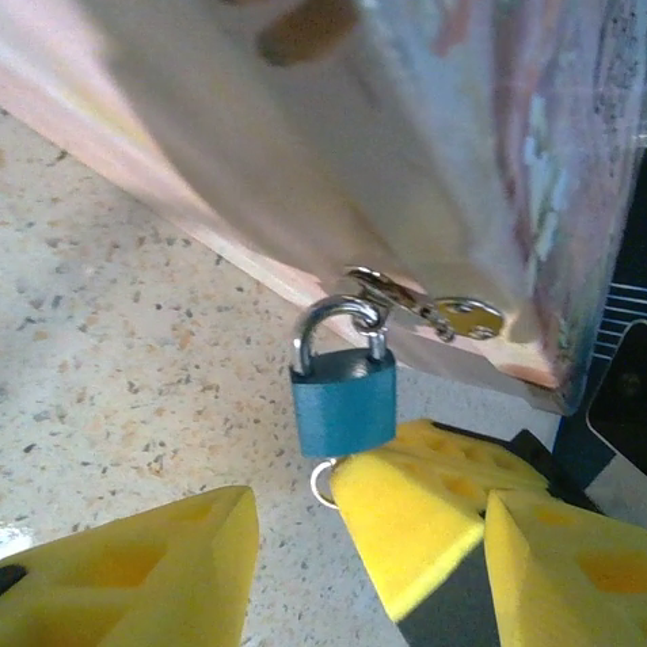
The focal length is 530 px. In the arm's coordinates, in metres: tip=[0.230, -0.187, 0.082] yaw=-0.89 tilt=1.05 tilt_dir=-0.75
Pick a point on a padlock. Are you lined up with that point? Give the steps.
Padlock: at (343, 389)
Going straight down, the gripper lands at: (115, 410)
Gap right in the picture ~ 0.021 m
Gap up in the picture ~ 0.010 m
Picture right, in the arm's axes = (cos(yaw), sin(yaw)) = (cos(-0.89), sin(-0.89)) = (0.629, -0.777)
Picture up, in the arm's axes = (-sin(yaw), cos(yaw)) = (0.777, 0.629)
Move = gap right * picture right + gap up * picture up = 0.021 * (0.629, -0.777) + 0.010 * (0.777, 0.629) = (0.021, -0.010) m
Target = tip + move = (0.230, -0.187) + (0.021, -0.010) = (0.251, -0.197) m
Length of the move = sqrt(0.021**2 + (-0.010)**2) = 0.023 m
Lined up (within 0.02 m)? 0.023 >= 0.02, so no
